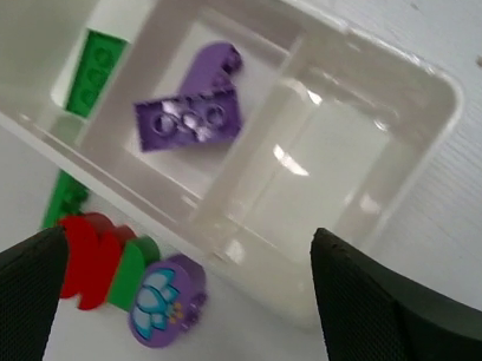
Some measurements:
jaw tips to the purple lego @ (171, 295) forward along the gripper's pointing direction (centimetres): 6.0
the purple lego @ (171, 295) left/right of gripper: left
